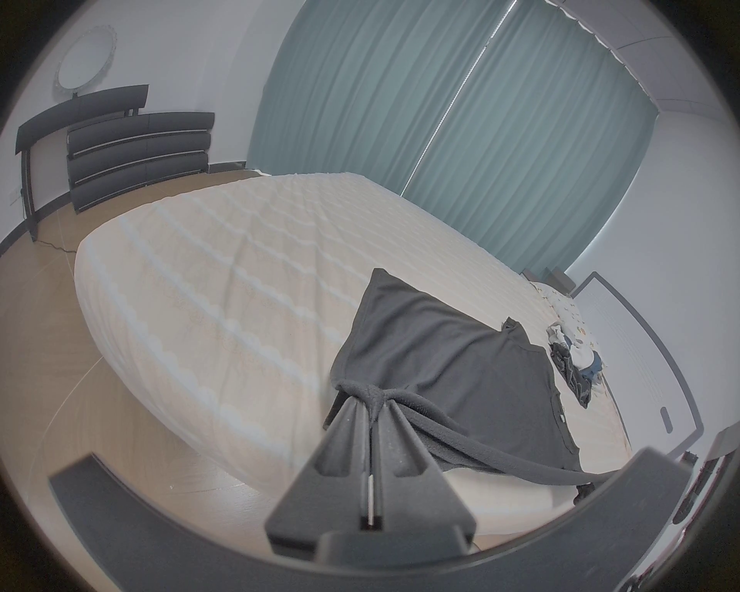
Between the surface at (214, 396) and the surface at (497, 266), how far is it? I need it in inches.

Best guess: 52.9 in.

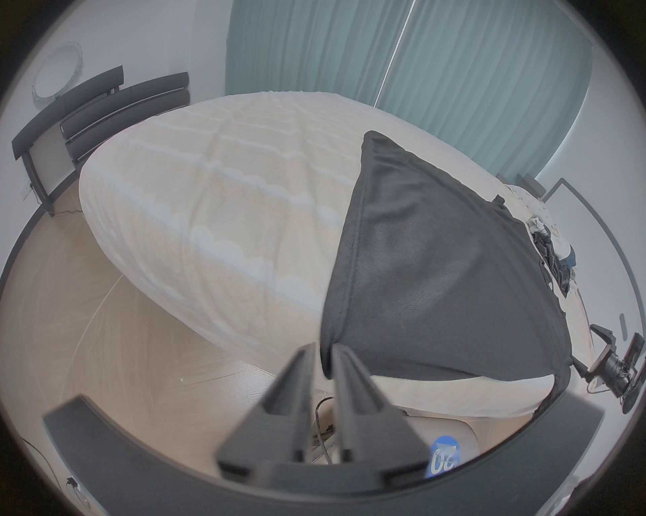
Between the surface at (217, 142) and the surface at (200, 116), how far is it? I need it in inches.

Best guess: 7.1 in.

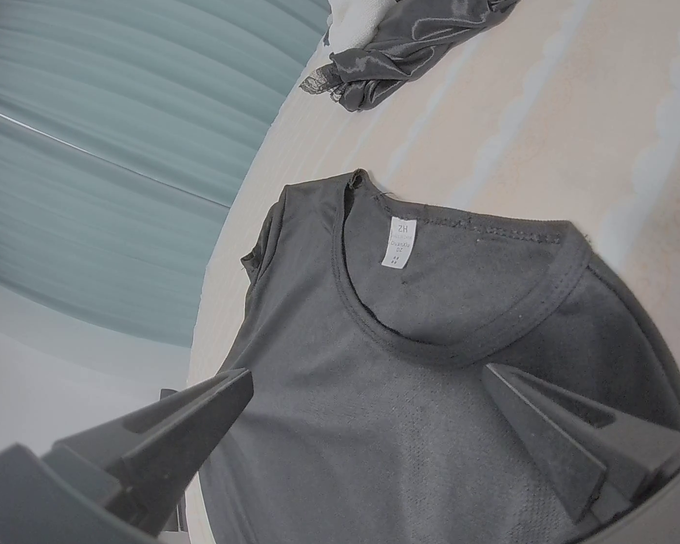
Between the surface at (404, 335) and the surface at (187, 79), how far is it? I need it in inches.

Best guess: 65.3 in.

